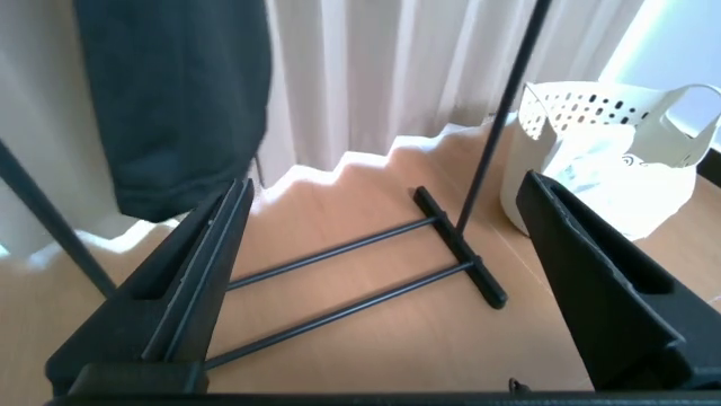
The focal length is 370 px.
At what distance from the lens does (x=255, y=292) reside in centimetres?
88.6

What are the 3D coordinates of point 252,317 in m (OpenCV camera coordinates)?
(-0.237, 0.268, 0.842)

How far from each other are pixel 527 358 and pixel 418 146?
75.4 centimetres

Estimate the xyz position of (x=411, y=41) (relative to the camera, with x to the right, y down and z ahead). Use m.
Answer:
(0.153, -0.440, 1.020)

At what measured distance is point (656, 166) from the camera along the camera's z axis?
28.97 inches

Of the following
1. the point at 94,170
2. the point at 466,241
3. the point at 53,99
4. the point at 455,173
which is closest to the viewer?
the point at 53,99

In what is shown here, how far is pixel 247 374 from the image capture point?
755 millimetres

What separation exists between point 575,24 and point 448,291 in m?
0.998

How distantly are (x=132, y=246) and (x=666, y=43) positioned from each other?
5.908 feet

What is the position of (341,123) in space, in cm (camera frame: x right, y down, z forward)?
(-4.3, -22.8, 109.4)

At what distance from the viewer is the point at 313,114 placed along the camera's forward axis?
1.002 metres

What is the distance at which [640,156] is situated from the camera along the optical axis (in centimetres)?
98.7

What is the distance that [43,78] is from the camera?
2.253 ft

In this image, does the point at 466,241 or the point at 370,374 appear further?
the point at 466,241

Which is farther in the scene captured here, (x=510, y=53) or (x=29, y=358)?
(x=510, y=53)

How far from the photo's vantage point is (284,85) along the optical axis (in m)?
0.941

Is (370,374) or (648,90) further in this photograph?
(648,90)

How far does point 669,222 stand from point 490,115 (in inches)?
24.97

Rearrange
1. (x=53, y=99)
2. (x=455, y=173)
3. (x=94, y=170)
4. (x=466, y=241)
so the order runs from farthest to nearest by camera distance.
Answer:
(x=455, y=173), (x=466, y=241), (x=94, y=170), (x=53, y=99)

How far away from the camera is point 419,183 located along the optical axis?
1.173 m

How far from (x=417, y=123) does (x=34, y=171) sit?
103.1 centimetres

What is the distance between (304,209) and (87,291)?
56.8 centimetres

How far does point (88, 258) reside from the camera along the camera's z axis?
0.555m
